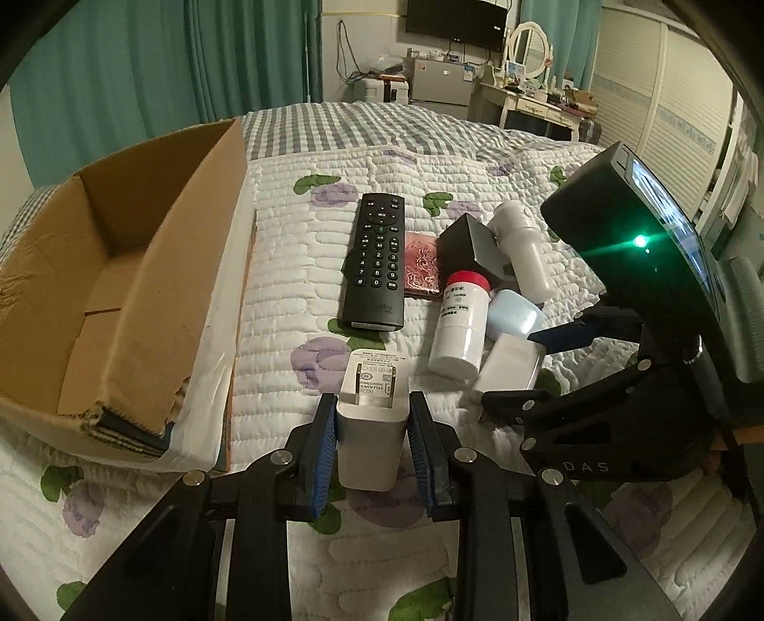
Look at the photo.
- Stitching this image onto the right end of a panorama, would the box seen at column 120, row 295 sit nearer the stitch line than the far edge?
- yes
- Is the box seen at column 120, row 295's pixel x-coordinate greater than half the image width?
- no
